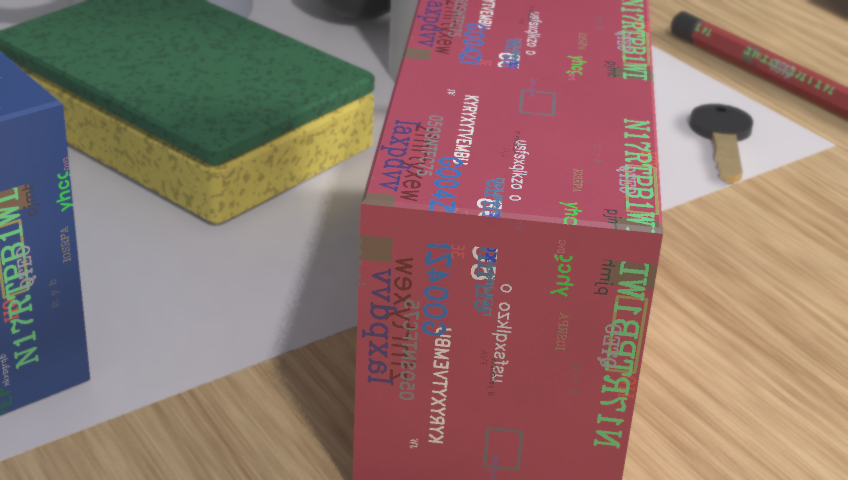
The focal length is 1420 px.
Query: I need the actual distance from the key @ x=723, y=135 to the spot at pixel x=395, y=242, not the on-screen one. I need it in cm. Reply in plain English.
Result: Best guess: 21.0 centimeters.
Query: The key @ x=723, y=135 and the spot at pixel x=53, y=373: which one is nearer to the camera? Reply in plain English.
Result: The spot at pixel x=53, y=373 is in front.
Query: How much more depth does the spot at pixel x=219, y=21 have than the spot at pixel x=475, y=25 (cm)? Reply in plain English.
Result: Looks like 11.3 centimeters.
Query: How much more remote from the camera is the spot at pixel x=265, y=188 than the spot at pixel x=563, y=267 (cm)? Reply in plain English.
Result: Estimated 13.4 centimeters.
